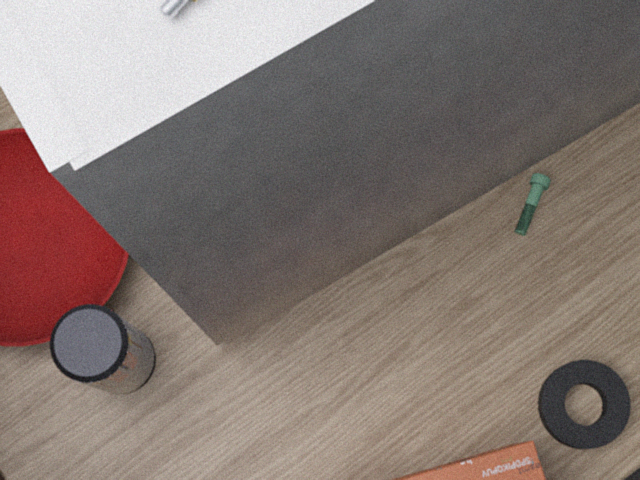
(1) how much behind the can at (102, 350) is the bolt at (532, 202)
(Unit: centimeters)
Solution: 13.8
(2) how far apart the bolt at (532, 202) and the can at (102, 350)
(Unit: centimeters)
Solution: 35.5
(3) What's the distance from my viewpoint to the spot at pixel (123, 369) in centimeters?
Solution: 82.8
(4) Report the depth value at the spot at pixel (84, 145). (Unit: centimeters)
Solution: 39.8
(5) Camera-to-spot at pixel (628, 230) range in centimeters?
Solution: 95.6
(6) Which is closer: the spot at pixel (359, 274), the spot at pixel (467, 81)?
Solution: spot at pixel (467, 81)
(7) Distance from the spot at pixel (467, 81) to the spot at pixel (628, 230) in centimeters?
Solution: 41.5
